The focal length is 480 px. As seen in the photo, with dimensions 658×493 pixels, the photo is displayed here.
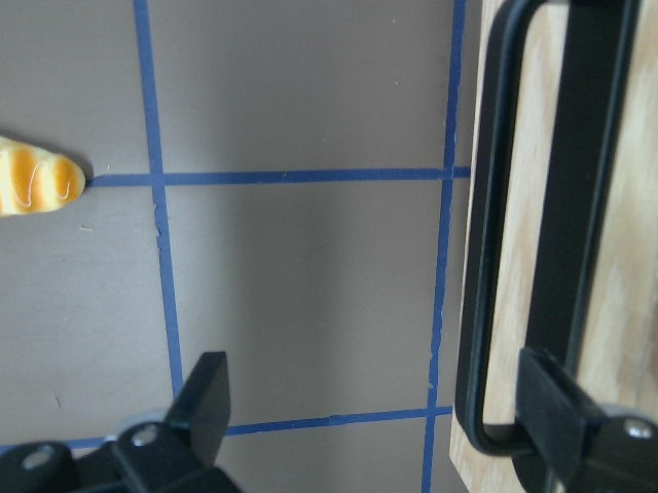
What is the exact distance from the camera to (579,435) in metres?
0.11

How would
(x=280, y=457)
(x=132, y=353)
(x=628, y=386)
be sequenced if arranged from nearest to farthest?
(x=628, y=386) < (x=132, y=353) < (x=280, y=457)

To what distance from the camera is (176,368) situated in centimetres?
42.5

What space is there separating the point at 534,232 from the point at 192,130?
0.27m

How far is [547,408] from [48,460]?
11.3 cm

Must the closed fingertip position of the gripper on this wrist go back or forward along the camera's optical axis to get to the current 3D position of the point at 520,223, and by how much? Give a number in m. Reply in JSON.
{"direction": "forward", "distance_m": 0.063}

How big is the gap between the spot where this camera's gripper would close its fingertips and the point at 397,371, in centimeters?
31.2

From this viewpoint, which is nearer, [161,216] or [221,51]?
[221,51]

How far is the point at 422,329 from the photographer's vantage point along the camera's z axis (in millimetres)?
448

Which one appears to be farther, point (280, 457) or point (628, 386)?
point (280, 457)

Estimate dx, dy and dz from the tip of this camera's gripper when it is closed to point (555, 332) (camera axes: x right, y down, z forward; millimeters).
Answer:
(69, -6, 18)

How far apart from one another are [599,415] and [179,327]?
366mm

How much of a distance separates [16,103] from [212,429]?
33.8cm

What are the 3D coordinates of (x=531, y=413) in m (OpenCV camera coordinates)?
(0.054, 0.047, 0.134)

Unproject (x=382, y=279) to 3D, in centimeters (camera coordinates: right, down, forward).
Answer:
(4.1, 3.1, 42.9)

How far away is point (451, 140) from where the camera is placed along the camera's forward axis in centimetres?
40.4

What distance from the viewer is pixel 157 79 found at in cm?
35.9

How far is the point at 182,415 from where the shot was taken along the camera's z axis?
0.357 feet

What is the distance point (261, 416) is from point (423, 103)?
316 millimetres

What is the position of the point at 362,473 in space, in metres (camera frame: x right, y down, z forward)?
(0.025, 0.232, 0.485)

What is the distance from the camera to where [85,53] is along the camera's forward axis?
347mm

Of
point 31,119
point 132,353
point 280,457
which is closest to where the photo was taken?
point 31,119

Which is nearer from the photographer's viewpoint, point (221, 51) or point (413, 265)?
point (221, 51)

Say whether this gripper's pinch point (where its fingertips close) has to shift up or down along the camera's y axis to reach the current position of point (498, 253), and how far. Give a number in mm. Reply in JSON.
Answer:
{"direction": "up", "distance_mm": 36}

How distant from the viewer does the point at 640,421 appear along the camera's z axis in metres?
0.10

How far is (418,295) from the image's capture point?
1.438 ft

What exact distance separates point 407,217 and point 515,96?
0.28m
